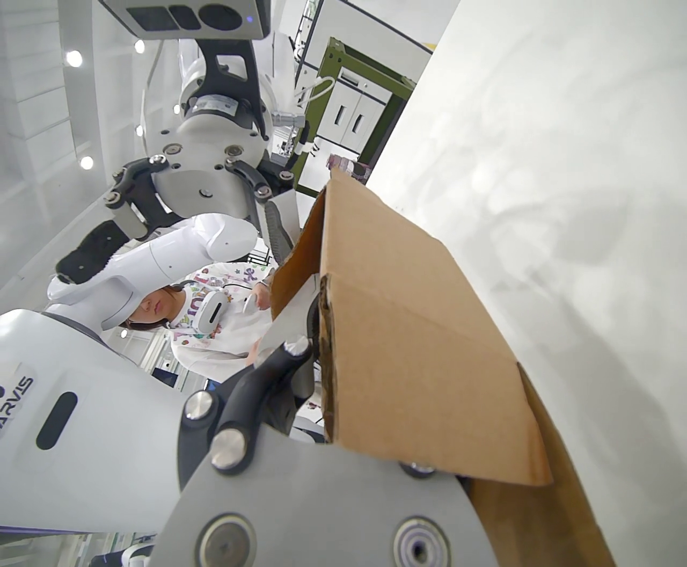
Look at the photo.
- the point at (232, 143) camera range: 16.3 cm
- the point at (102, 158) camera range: 390.4 cm
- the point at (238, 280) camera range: 93.4 cm
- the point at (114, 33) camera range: 321.8 cm
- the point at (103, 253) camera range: 14.0 cm
